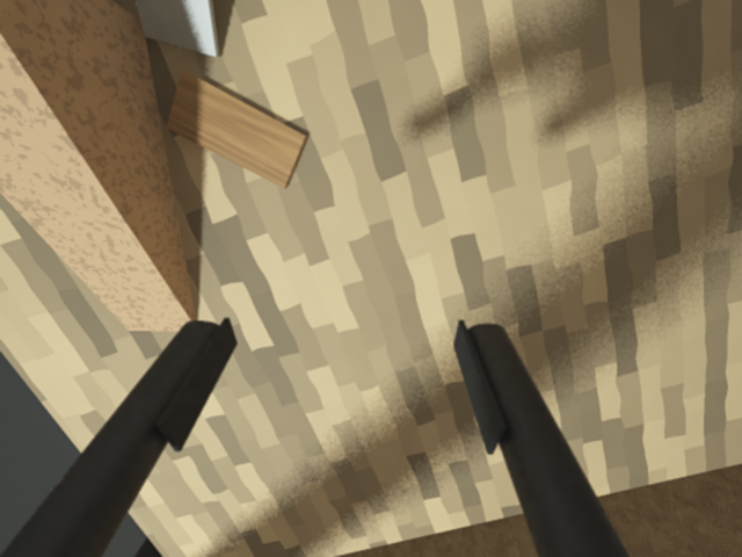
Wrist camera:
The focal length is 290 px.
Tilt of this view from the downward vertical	17 deg
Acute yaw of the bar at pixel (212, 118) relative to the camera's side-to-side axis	27 deg
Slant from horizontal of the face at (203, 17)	30 deg
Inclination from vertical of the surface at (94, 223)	63 deg
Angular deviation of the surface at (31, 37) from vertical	0 deg
